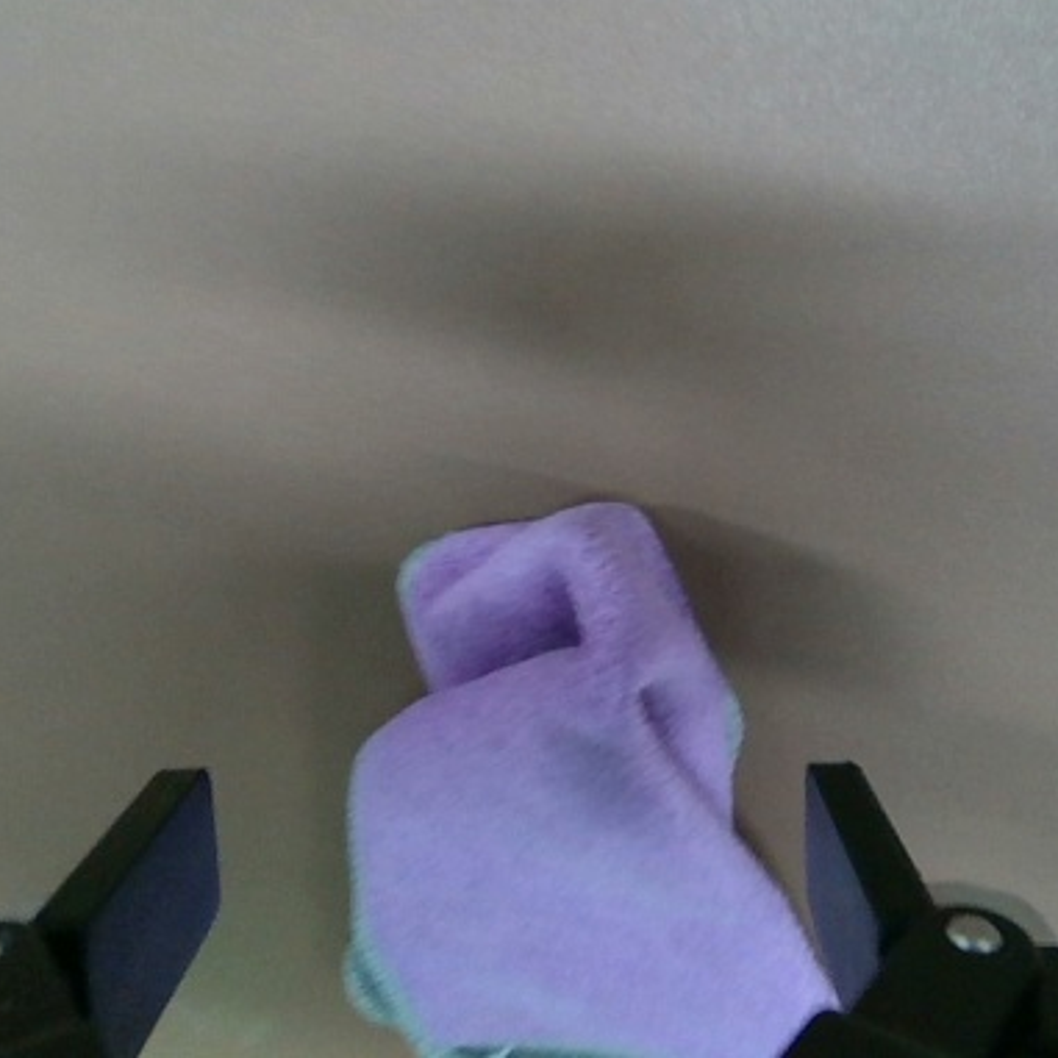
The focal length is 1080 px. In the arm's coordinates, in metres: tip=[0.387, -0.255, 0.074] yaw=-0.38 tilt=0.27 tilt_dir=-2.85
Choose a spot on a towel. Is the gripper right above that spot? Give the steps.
Towel: at (562, 892)
Spot straight below the gripper: (578, 633)
Gap right in the picture ≈ -0.006 m
Gap up in the picture ≈ -0.066 m
Picture right, in the arm's axes = (cos(yaw), sin(yaw)) = (cos(-0.38), sin(-0.38)) = (0.929, -0.371)
Picture up, in the arm's axes = (-sin(yaw), cos(yaw)) = (0.371, 0.929)
Move = gap right × picture right + gap up × picture up = -0.006 × (0.929, -0.371) + (-0.066) × (0.371, 0.929) = (-0.030, -0.059) m
Target = tip + move = (0.387, -0.255) + (-0.030, -0.059) = (0.357, -0.314) m
Length of the move = √((-0.030)² + (-0.059)²) = 0.066 m
Lined up (within 0.02 m)? 0.066 ≥ 0.02, so no
